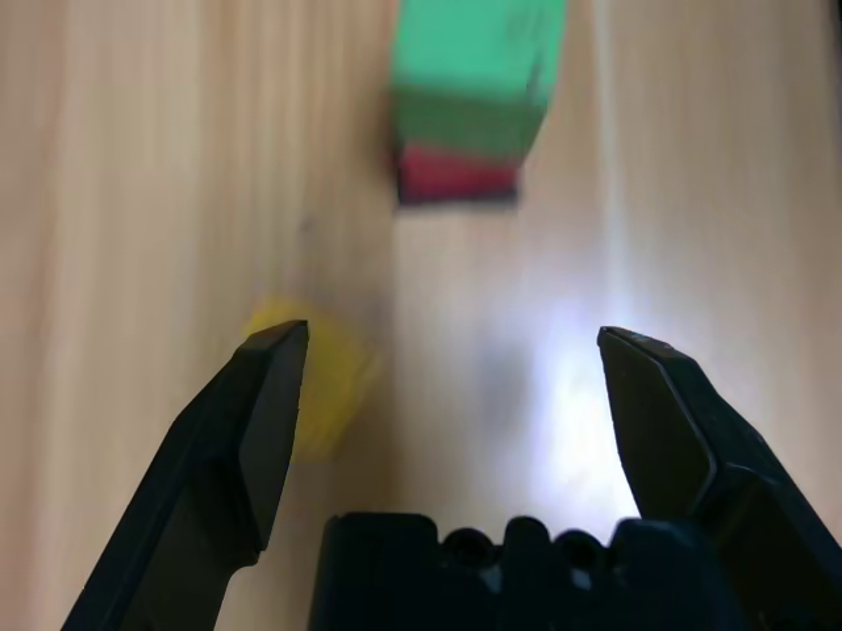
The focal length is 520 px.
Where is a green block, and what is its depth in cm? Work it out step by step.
Position in the image: (475, 62)
Opposite edges: (393, 58), (554, 83)
Span in the image = sqrt((554 - 393)**2 + (83 - 58)**2) = 163 px
True span ~ 3.8 cm
Depth = focal length * true span / span in the image = 520 * 3.8 / 163 = 12.1 cm
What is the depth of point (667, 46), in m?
0.20
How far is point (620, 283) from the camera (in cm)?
19.0
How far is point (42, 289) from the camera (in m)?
0.20
